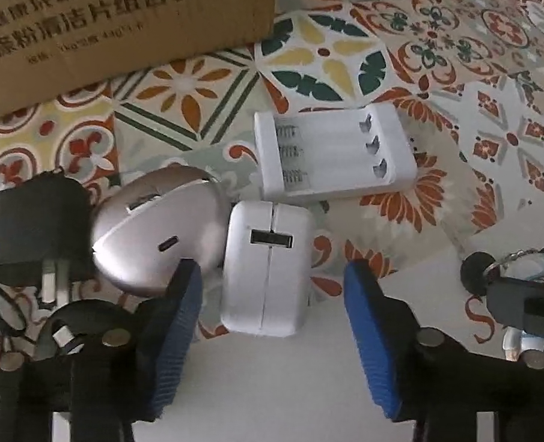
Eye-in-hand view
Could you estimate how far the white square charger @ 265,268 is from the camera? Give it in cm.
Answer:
Close to 11.6 cm.
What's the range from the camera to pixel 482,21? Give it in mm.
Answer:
It's 242 mm away.
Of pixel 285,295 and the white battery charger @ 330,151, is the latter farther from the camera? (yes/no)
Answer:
yes
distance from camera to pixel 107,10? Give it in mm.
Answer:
It's about 153 mm away.
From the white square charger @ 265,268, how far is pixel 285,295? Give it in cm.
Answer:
Roughly 1.1 cm.
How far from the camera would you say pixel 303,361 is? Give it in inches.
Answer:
5.8 in.
